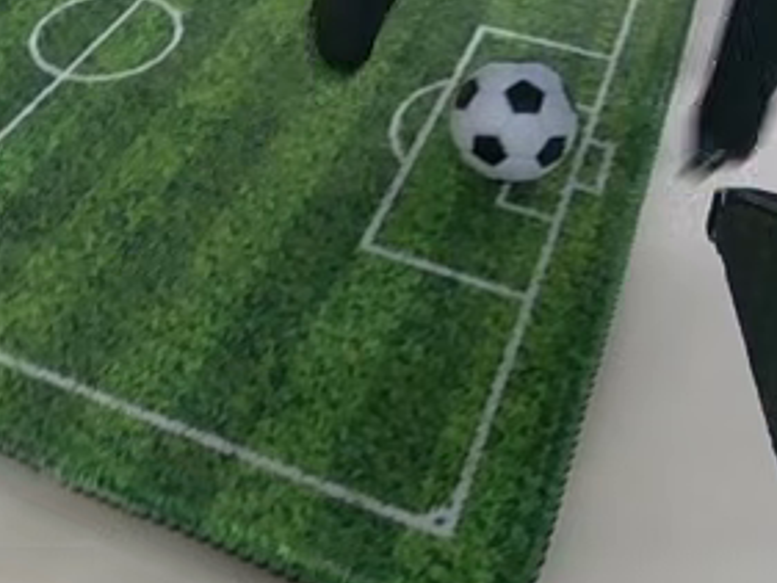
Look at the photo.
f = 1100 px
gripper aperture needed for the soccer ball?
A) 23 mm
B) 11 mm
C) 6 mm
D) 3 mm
A)
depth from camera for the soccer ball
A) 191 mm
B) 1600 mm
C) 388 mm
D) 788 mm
A)
